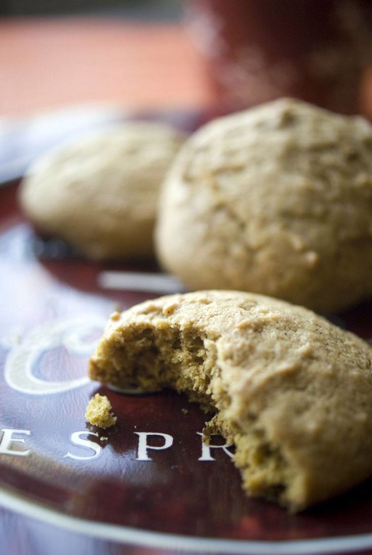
Q: will need to grip the round cookie at pixel (102,188), how wide is it
1: 5.7 centimetres
2: 3.0 centimetres
3: 10.8 centimetres
A: 1
Q: Estimate depth: the cookie crumb at pixel (100,412).
1: 22.7 centimetres
2: 48.4 centimetres
3: 10.7 centimetres
A: 1
Q: what is distance of the round cookie at pixel (102,188) to the camera
1: 17.3 centimetres
2: 30.7 centimetres
A: 2
